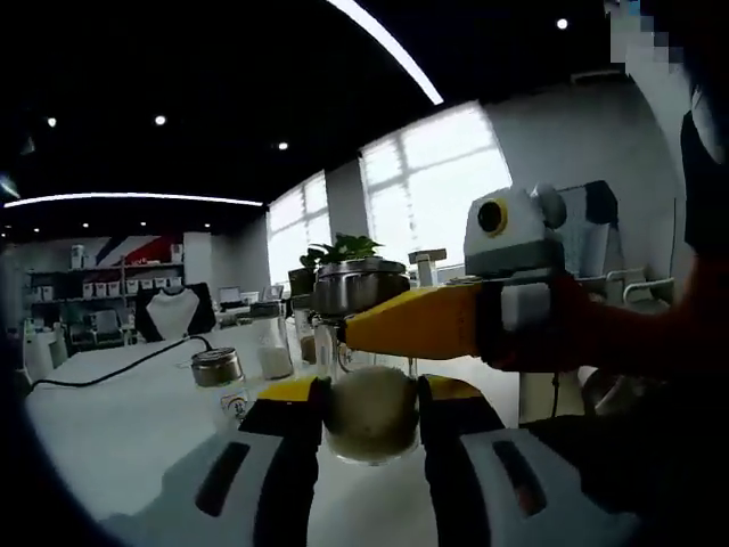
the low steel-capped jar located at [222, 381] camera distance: 14 cm
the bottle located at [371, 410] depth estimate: 8 cm
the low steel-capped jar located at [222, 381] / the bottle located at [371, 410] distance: 13 cm
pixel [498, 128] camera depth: 190 cm
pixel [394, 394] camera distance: 9 cm
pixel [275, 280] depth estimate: 415 cm
